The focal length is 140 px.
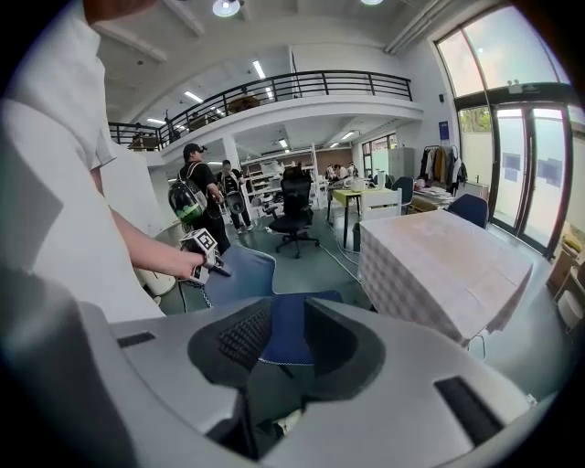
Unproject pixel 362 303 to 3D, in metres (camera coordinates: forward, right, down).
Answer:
(1.028, 0.604, 0.608)

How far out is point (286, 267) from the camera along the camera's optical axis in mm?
1703

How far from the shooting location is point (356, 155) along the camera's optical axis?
16.037ft

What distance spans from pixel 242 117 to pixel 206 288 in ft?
12.264

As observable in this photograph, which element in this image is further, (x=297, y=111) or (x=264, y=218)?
(x=264, y=218)

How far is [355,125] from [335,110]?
1968mm

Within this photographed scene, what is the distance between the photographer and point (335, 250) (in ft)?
5.990

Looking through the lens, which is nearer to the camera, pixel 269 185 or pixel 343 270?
pixel 343 270

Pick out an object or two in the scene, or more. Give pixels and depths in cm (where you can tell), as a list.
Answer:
- chair seat [293, 334]: 55.7 cm
- table [447, 260]

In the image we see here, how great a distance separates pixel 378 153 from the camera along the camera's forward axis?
4592mm

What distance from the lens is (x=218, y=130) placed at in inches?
110.26

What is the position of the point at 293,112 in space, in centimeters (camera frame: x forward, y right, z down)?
(263.9, 5.5, -280.2)

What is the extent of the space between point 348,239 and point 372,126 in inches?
200.01

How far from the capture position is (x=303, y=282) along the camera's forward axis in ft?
4.633

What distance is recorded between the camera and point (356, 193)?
1.520 m

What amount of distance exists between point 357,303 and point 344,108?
3969mm

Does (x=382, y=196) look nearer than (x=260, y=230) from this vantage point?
Yes

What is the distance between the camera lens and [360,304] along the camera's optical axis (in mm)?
1027
